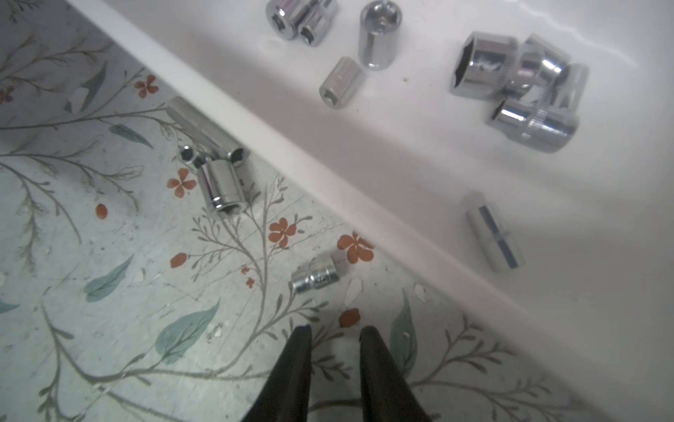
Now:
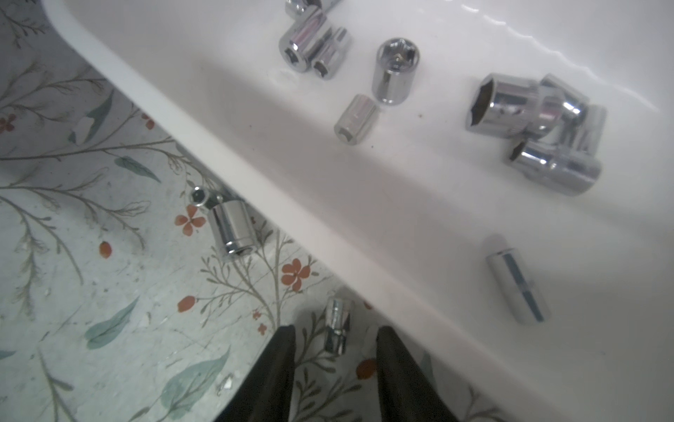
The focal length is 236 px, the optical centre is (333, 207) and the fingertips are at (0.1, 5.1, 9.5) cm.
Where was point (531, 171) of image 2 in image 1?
[511, 129]
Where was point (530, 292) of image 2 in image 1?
[505, 241]
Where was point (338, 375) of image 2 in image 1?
[321, 324]
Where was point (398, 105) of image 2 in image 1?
[383, 70]
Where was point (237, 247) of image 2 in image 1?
[223, 202]
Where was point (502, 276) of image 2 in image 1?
[479, 228]
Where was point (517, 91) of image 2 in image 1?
[496, 48]
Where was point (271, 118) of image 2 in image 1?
[259, 84]
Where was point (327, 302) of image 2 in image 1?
[311, 258]
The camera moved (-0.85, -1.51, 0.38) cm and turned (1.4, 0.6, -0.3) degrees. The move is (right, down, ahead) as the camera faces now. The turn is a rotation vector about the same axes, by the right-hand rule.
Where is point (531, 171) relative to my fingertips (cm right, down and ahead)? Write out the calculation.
In image 1: (511, 129)
Lens distortion: small, but non-square pixels can throw off triangulation
Estimated depth ≈ 10.8 cm
Right of the camera ≈ 9.1 cm
Down from the camera ≈ -1.5 cm
Offset = (right, down, depth) - fingertips = (9.1, -1.5, 10.8) - (0.1, 5.1, 9.5) = (9.0, -6.6, 1.3) cm
Would the fingertips close on that exact spot? no
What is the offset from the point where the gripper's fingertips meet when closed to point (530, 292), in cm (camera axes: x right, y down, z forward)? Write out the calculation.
In image 1: (505, 241)
Lens distortion: small
Without the rotation = (505, 241) rotated by (-1.4, -0.6, 0.3) degrees = (502, 248)
Parallax in y = 248 - 292 = -44 px
Pixels from centre = 248 - 207 = 41 px
Depth = (focal length · move down - pixels from centre · move ahead) / parallax = (236 · (-1.51) - 41 · 0.38) / (-44) = (-356.36 - 15.58) / (-44) = -371.94 / (-44) = 8.5 cm
Right of the camera ≈ 7.1 cm
Down from the camera ≈ 2.9 cm
Offset = (right, down, depth) - fingertips = (7.1, 2.9, 8.5) - (0.1, 5.1, 9.5) = (7.0, -2.2, -1.0) cm
Would the fingertips close on that exact spot? no
